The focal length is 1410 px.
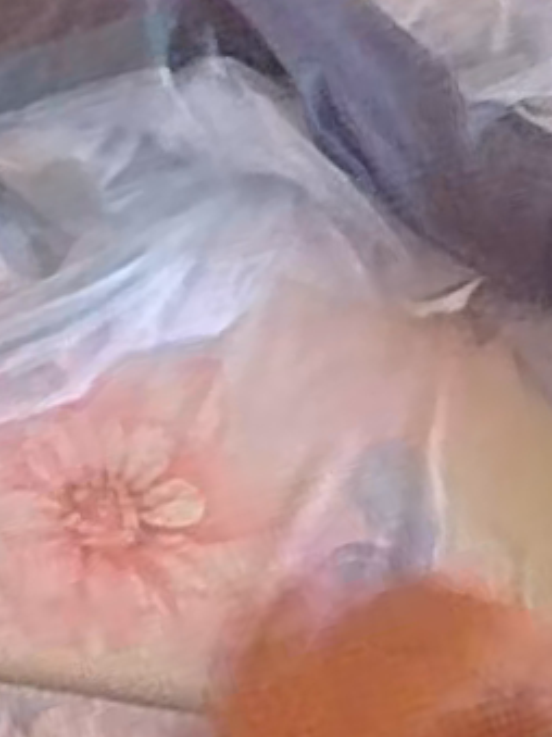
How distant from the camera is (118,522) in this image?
0.988m

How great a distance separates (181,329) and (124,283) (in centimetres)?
5.3

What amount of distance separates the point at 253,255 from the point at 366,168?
0.103 m

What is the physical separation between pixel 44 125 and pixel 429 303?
12.30 inches

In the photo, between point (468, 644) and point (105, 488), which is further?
point (105, 488)

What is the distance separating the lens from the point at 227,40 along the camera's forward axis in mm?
1013

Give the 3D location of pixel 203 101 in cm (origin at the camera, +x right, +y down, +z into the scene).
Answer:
(-5.2, -19.3, 102.2)

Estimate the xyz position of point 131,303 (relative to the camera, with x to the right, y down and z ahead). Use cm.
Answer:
(-10.3, -4.6, 100.7)

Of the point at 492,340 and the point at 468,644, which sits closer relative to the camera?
the point at 468,644

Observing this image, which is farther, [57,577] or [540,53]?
[540,53]

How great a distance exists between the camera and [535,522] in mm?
992

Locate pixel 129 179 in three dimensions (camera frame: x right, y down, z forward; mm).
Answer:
(-104, -134, 1008)

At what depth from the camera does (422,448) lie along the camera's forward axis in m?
1.013

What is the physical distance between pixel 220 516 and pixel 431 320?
0.718ft

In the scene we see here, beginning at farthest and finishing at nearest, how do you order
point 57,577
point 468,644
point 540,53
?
point 540,53
point 57,577
point 468,644

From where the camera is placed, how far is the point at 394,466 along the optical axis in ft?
3.292

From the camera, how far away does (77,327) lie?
999 millimetres

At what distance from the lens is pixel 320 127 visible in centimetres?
102.3

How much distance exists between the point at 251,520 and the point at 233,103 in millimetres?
301

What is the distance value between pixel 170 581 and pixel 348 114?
0.354 metres

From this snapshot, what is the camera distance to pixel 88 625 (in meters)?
0.959

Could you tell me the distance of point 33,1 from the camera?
1.038m

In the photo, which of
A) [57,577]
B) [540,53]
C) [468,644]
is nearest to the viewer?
[468,644]
